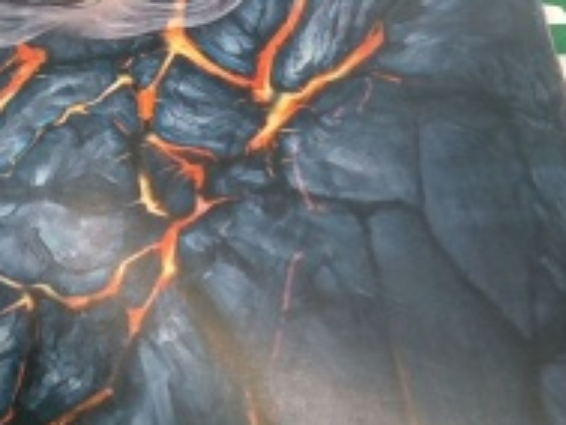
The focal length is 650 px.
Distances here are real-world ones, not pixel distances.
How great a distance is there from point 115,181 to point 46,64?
3.7 centimetres

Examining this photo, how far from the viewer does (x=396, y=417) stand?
0.09 meters

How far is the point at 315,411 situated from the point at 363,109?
56 mm

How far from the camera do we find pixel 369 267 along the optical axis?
0.326 ft

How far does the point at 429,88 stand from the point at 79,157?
2.55 inches

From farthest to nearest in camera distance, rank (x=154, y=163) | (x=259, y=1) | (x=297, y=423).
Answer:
(x=259, y=1)
(x=154, y=163)
(x=297, y=423)

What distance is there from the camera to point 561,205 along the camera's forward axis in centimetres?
10.5

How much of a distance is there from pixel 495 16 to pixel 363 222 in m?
0.06

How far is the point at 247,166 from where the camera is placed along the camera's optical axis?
0.11 metres

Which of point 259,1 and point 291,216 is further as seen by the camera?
point 259,1

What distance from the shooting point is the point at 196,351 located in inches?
3.65

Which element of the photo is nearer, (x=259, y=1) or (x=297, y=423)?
(x=297, y=423)

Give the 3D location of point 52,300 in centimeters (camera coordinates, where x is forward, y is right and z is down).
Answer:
(9.8, -3.5, 1.3)

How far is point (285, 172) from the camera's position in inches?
4.35

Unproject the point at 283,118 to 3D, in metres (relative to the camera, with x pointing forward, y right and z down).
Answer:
(0.118, 0.000, -0.017)

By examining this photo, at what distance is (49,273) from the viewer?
10.1 cm

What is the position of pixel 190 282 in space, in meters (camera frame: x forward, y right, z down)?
(0.099, -0.014, 0.011)

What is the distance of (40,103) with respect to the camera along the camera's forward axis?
0.12 metres

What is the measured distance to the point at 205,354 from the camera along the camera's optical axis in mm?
92

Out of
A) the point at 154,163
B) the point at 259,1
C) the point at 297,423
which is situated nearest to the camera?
the point at 297,423

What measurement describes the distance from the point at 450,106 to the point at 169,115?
0.05 m

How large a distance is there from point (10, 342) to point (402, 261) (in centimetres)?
6.0
